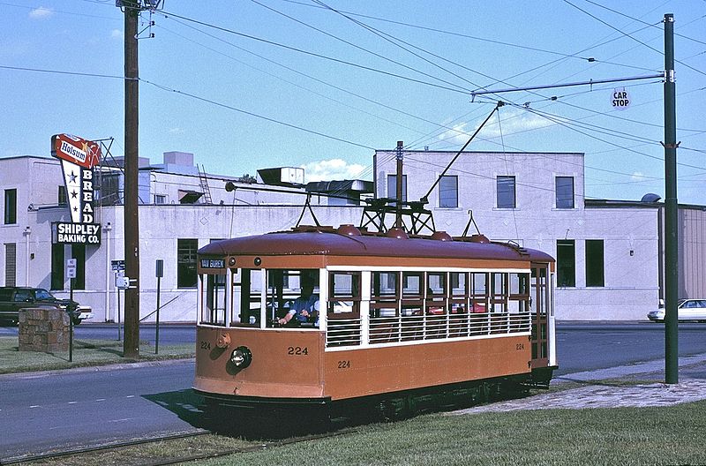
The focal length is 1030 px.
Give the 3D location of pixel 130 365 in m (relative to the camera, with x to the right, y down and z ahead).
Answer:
(-5.50, 3.28, 25.41)

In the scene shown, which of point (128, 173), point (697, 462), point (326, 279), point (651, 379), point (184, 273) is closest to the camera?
point (697, 462)

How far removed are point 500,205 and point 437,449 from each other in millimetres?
44874

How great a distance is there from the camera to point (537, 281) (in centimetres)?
1859

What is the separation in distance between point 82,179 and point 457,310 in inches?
1367

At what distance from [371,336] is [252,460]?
356cm

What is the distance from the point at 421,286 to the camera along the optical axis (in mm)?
15141

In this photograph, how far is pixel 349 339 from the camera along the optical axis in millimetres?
13734

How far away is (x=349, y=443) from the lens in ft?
38.7

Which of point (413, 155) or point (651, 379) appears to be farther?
point (413, 155)

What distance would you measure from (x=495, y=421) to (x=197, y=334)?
4377 millimetres

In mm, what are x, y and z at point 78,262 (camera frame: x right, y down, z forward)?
(-14068, 1518, 52844)

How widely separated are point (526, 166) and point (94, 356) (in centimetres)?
3320

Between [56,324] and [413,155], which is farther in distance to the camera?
[413,155]

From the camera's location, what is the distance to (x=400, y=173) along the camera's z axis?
141 feet

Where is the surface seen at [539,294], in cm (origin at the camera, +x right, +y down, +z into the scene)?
(337, 111, 1856)

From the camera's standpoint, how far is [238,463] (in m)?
10.7

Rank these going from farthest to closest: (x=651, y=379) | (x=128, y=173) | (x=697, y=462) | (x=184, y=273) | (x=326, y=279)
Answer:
(x=184, y=273), (x=128, y=173), (x=651, y=379), (x=326, y=279), (x=697, y=462)

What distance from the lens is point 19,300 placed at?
1799 inches

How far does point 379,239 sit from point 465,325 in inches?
92.7

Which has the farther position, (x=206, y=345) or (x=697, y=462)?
(x=206, y=345)

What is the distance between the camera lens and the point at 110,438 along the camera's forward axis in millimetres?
13484

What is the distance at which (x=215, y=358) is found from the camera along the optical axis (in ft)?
45.6
